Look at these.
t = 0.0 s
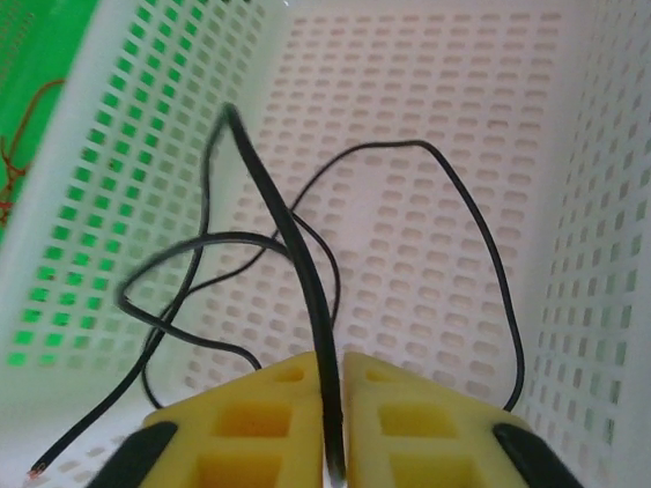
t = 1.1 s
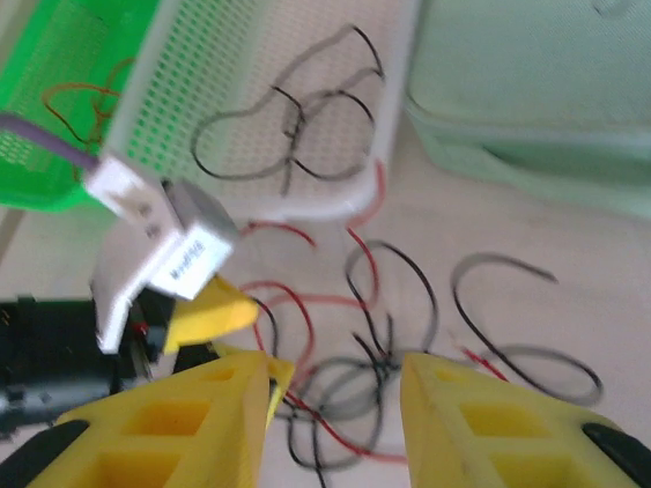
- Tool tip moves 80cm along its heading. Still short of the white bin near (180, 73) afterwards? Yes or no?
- no
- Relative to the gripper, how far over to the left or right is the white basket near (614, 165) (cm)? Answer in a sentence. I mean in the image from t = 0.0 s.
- Lining my fingers up with the white basket near (614, 165) takes a sideways move of 9.7cm to the right.
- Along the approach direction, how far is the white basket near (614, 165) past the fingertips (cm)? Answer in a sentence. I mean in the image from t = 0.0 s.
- Looking down the gripper's axis, the fingertips are behind the white basket near (614, 165) by 7.8cm.
